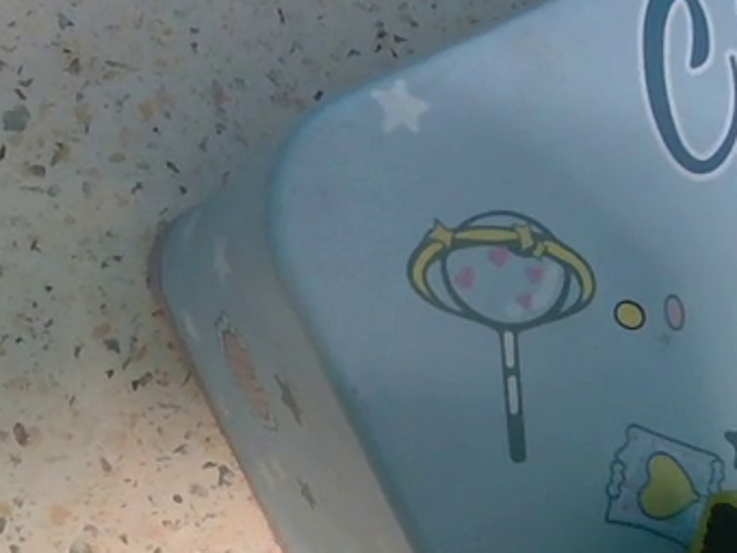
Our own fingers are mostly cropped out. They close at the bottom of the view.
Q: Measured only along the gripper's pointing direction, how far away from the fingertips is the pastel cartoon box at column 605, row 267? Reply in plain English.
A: 0.5 in in the pointing direction.
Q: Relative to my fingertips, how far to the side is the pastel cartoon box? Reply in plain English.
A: Just about 1.4 in right.
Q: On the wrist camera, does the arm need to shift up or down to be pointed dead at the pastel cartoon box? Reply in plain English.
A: Up.
